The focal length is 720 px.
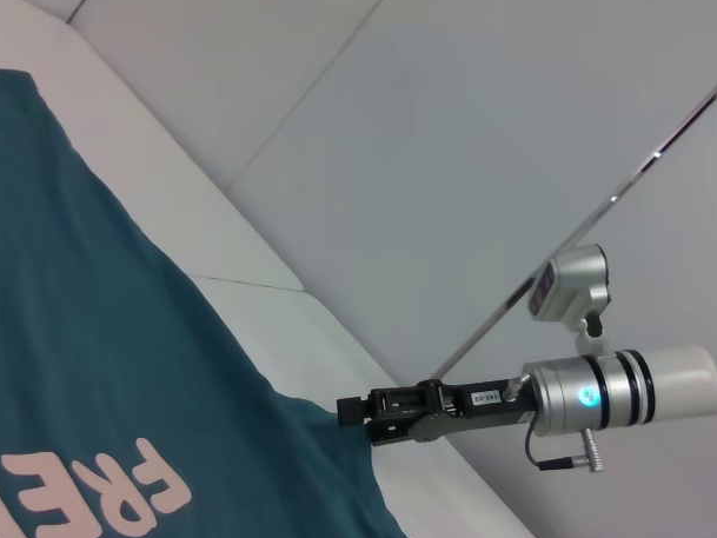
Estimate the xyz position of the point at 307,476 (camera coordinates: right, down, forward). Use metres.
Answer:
(-0.035, 0.142, 0.491)

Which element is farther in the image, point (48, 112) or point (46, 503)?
point (48, 112)

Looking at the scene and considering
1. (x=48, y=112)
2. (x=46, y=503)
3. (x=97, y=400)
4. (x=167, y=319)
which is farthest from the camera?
(x=48, y=112)

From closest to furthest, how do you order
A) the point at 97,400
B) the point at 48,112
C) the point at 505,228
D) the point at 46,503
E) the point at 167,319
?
1. the point at 46,503
2. the point at 97,400
3. the point at 167,319
4. the point at 48,112
5. the point at 505,228

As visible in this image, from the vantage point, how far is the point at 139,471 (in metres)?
0.39

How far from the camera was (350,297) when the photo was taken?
885 millimetres

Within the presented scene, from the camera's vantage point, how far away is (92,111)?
2.714ft

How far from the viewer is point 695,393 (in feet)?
1.72

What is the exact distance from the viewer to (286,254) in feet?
3.02

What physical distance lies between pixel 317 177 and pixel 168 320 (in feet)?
1.34

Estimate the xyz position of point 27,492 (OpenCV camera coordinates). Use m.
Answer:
(-0.149, 0.101, 0.323)

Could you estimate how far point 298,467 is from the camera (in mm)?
493

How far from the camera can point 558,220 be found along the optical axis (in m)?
0.80

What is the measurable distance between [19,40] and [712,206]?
785 millimetres

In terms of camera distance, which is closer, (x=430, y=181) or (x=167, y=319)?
(x=167, y=319)

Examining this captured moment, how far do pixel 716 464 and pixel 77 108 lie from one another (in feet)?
2.52

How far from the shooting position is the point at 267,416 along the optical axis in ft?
1.69

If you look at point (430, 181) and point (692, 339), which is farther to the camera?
point (430, 181)

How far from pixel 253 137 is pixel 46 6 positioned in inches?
14.33

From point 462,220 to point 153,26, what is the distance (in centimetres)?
52.6

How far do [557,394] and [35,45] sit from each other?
2.385 ft

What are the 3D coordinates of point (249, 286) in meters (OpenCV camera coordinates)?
(-0.114, 0.018, 0.743)

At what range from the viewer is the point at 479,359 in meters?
0.82
